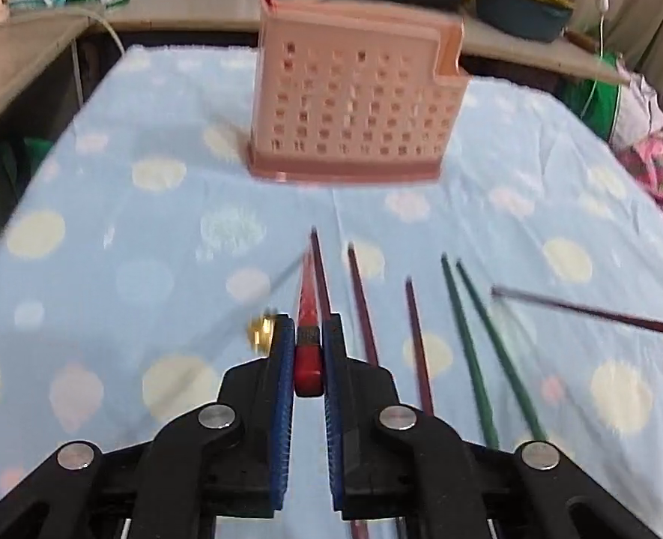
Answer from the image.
Roughly how far is the point at [429, 393] from the point at [244, 253] in the actual scene?
16.2 centimetres
Roughly how far is the point at [54, 233] from the point at [70, 213] in the actual scene?
2.5 centimetres
Roughly how far is the point at [546, 293] from the point at [430, 181] in the actual scene?
15.4 centimetres
